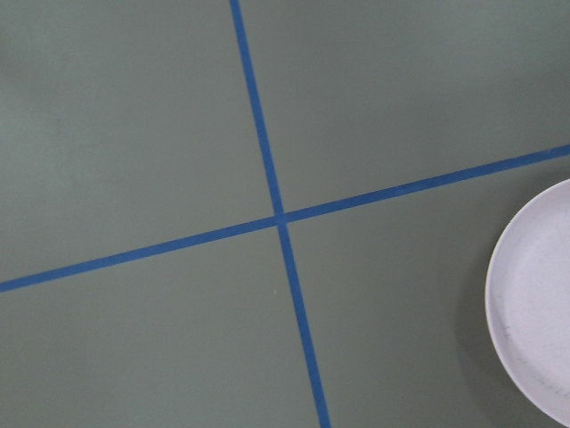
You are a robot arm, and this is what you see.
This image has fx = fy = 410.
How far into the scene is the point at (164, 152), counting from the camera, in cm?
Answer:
41.5 centimetres
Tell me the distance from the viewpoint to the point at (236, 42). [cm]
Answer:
42.1 centimetres
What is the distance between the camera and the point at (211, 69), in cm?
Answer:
42.0 centimetres
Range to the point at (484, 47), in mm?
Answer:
401 millimetres
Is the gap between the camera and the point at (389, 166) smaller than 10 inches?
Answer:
no
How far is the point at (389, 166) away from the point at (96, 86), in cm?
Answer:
30.9 centimetres
